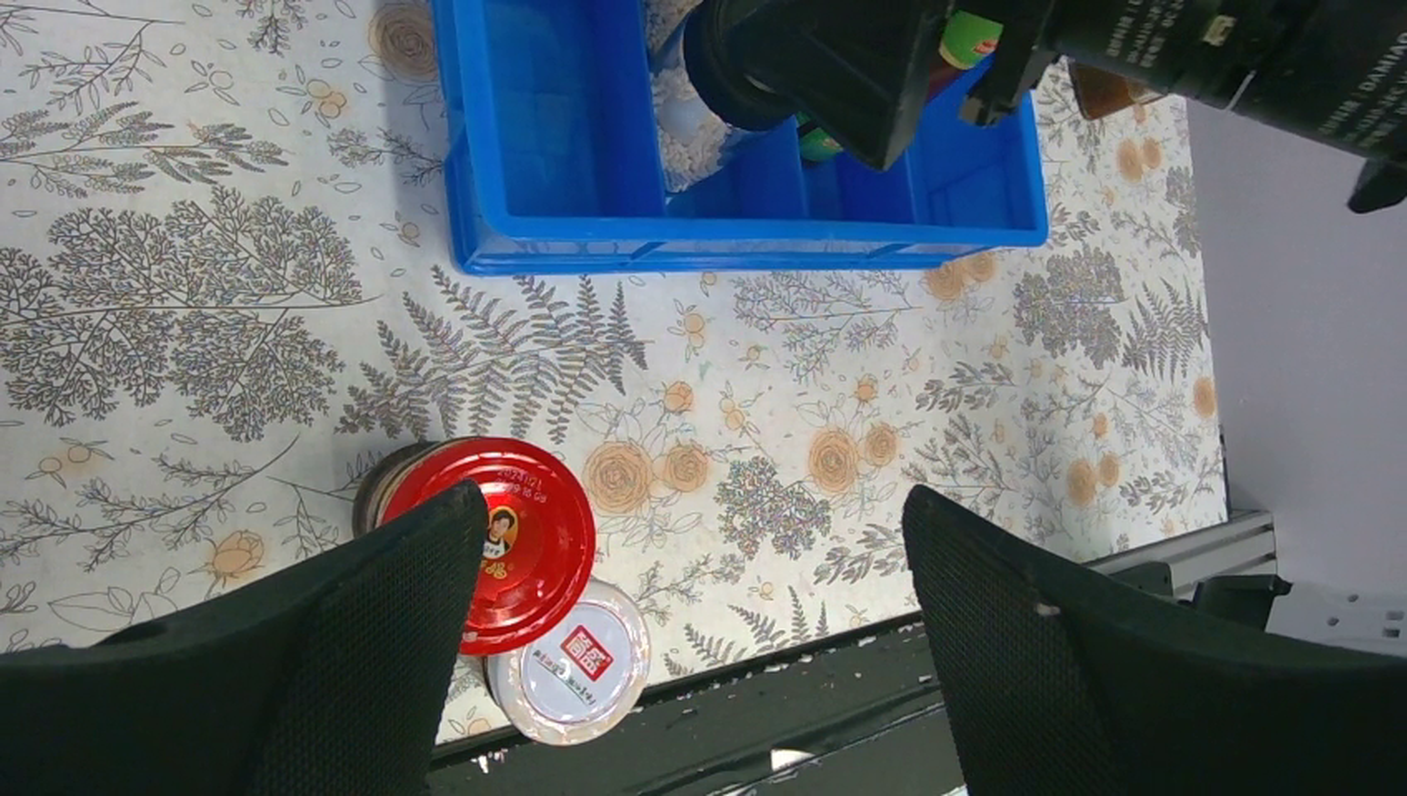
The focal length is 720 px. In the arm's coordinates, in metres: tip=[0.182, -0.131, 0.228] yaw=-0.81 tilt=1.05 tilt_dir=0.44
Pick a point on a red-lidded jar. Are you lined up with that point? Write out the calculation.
Red-lidded jar: pixel (540, 546)
Going straight down, the gripper lands at: (563, 486)
Error right in the picture ≈ -0.007 m
Error up in the picture ≈ -0.018 m
Picture right, in the arm's axes = (cos(yaw), sin(yaw)) = (cos(-0.81), sin(-0.81)) = (0.689, -0.724)
Picture up, in the arm's axes = (-sin(yaw), cos(yaw)) = (0.724, 0.689)
Move = error right × picture right + error up × picture up = -0.007 × (0.689, -0.724) + (-0.018) × (0.724, 0.689) = (-0.018, -0.007) m
Target = tip + move = (0.182, -0.131) + (-0.018, -0.007) = (0.164, -0.138) m
Length of the move = √((-0.018)² + (-0.007)²) = 0.019 m
Lined up (within 0.02 m)? 0.019 < 0.02, so yes
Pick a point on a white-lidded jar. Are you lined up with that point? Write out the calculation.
White-lidded jar: pixel (569, 680)
Going straight down, the gripper lands at: (563, 486)
Error right in the picture ≈ 0.017 m
Error up in the picture ≈ -0.073 m
Picture right, in the arm's axes = (cos(yaw), sin(yaw)) = (cos(-0.81), sin(-0.81)) = (0.689, -0.724)
Picture up, in the arm's axes = (-sin(yaw), cos(yaw)) = (0.724, 0.689)
Move = error right × picture right + error up × picture up = 0.017 × (0.689, -0.724) + (-0.073) × (0.724, 0.689) = (-0.041, -0.063) m
Target = tip + move = (0.182, -0.131) + (-0.041, -0.063) = (0.141, -0.194) m
Length of the move = √((-0.041)² + (-0.063)²) = 0.075 m
Lined up (within 0.02 m)? 0.075 ≥ 0.02, so no
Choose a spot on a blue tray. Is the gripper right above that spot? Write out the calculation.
Blue tray: pixel (555, 181)
Going straight down, the gripper lands at: (563, 486)
Error right in the picture ≈ 0.033 m
Error up in the picture ≈ 0.155 m
Picture right, in the arm's axes = (cos(yaw), sin(yaw)) = (cos(-0.81), sin(-0.81)) = (0.689, -0.724)
Picture up, in the arm's axes = (-sin(yaw), cos(yaw)) = (0.724, 0.689)
Move = error right × picture right + error up × picture up = 0.033 × (0.689, -0.724) + 0.155 × (0.724, 0.689) = (0.135, 0.083) m
Target = tip + move = (0.182, -0.131) + (0.135, 0.083) = (0.317, -0.048) m
Length of the move = √(0.135² + 0.083²) = 0.158 m
Lined up (within 0.02 m)? 0.158 ≥ 0.02, so no
